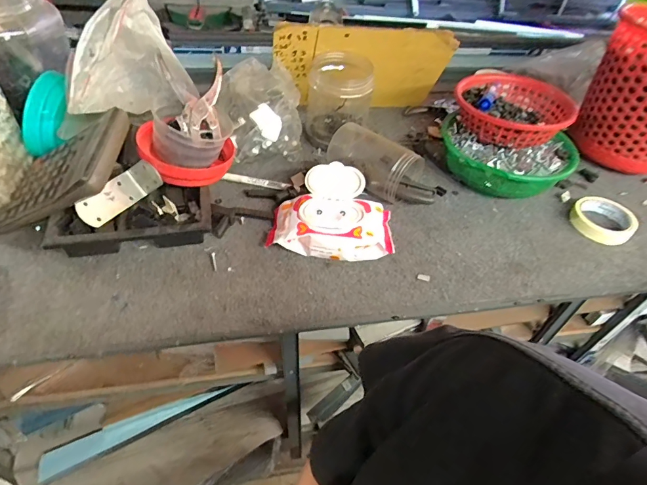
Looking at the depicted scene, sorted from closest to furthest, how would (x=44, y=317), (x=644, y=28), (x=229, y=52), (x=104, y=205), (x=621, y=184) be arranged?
(x=44, y=317) → (x=104, y=205) → (x=644, y=28) → (x=621, y=184) → (x=229, y=52)

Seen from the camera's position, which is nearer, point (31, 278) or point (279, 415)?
point (31, 278)

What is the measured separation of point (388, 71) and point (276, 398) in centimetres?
73.3

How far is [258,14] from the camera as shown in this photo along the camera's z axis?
1.859 meters

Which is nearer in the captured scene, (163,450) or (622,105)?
(622,105)

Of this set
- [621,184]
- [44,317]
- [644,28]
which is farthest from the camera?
[621,184]

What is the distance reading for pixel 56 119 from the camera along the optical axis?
2.056ft

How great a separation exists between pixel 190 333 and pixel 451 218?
17.27 inches

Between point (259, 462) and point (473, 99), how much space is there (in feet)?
3.342

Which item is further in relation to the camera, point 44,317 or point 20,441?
point 20,441

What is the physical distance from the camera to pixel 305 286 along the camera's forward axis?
55.2 cm

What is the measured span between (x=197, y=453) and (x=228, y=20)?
1.721 meters

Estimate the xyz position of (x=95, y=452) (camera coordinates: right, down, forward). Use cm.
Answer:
(-45.9, 42.4, 81.4)

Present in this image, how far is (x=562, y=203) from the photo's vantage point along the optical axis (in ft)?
2.349

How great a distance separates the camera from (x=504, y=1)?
6.851 feet

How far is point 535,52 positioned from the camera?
1.088 meters

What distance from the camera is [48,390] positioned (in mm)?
644

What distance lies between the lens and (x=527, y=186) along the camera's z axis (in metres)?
0.656

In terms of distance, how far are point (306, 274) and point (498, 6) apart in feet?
7.753

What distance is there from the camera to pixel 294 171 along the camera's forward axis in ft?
2.426

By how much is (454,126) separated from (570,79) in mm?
481

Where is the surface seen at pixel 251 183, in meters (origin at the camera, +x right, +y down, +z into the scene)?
(-0.122, -0.099, 0.683)

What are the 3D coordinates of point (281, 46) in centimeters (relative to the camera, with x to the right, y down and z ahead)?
(-7.5, -35.1, 72.3)
